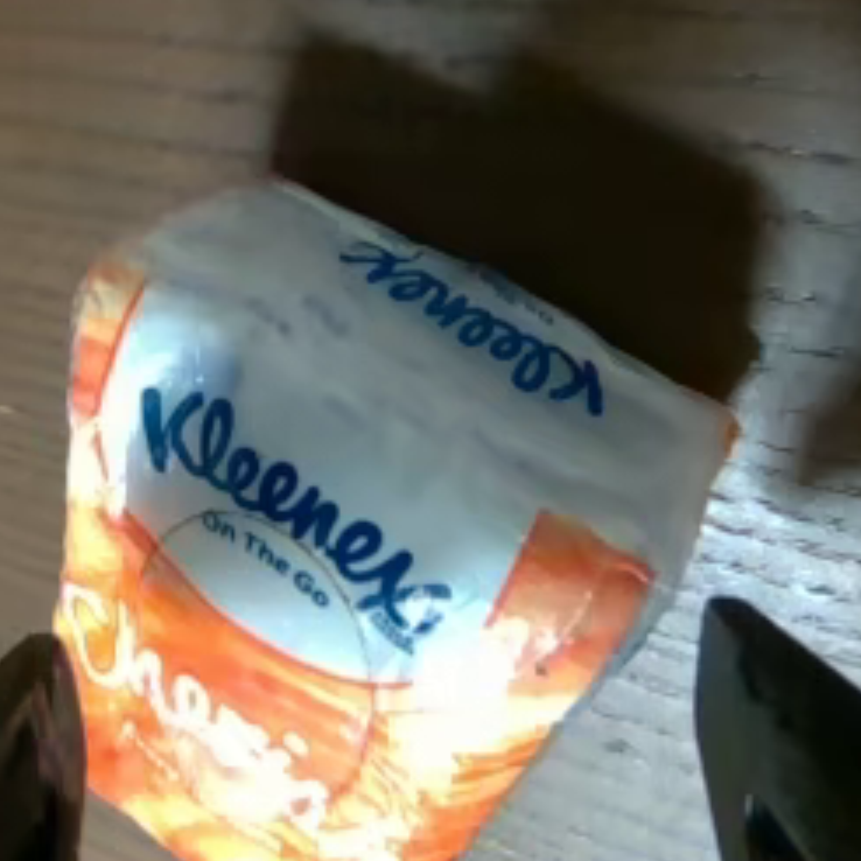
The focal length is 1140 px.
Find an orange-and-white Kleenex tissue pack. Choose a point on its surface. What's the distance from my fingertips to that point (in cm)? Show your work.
Where the fingertips would meet: at (354, 716), depth: about 9.5 cm
Orange-and-white Kleenex tissue pack: at (386, 484), depth: about 8.5 cm
Ahead = object depth - fingertip depth = 8.5 - 9.5 = -1.0 cm
Right of the fingertips: about 0.2 cm
Down from the fingertips: about -2.1 cm
Straight-line distance = sqrt(ahead^2 + right^2 + down^2) = sqrt((-1.0)^2 + 0.2^2 + (-2.1)^2) = 2.3 cm
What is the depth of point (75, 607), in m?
0.109
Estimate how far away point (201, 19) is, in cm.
10.9
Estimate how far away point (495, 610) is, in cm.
8.2
